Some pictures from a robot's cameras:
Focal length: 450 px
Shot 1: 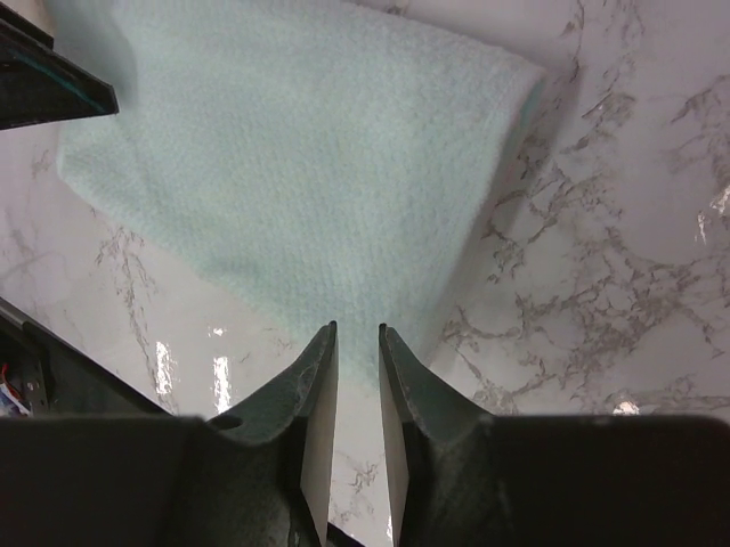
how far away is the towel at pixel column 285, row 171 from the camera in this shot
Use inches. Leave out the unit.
7.3
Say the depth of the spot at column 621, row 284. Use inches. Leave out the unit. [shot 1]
5.5
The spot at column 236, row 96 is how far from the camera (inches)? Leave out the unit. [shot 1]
7.5
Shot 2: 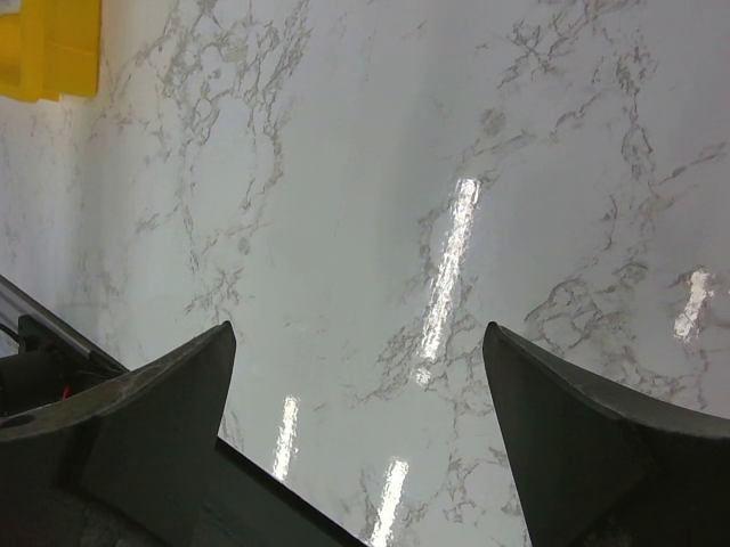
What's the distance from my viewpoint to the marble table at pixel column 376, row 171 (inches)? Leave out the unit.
10.3
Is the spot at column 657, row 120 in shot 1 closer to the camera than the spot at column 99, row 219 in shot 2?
yes
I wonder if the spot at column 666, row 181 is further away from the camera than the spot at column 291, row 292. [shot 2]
no
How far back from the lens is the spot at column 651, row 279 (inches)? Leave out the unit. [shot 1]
5.3
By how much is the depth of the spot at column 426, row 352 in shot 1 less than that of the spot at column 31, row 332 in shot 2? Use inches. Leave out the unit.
13.9
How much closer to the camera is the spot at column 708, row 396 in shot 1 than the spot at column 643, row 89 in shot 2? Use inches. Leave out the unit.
2.2
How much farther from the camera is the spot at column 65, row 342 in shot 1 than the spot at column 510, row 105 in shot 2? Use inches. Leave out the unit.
6.6
